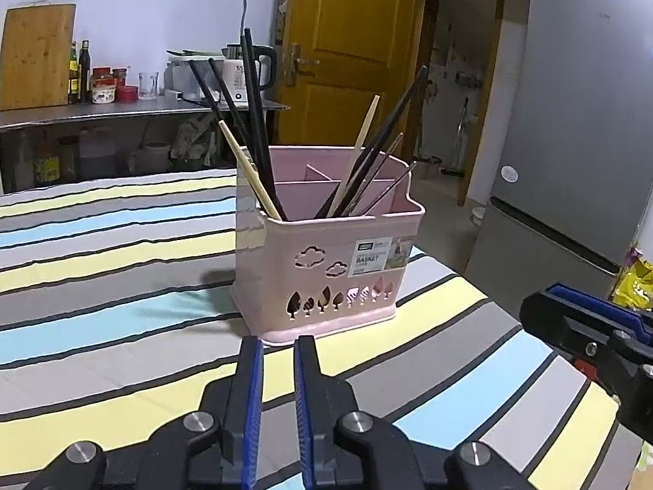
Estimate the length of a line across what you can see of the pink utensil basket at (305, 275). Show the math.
True size ≈ 17.8 cm
Opposite edges: (322, 335), (333, 146)
Size in pixels = √((333 - 322)² + (335 - 146)²) = 189 px
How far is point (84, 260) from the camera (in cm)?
38.2
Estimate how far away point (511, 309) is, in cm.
105.6
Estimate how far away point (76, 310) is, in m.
0.309
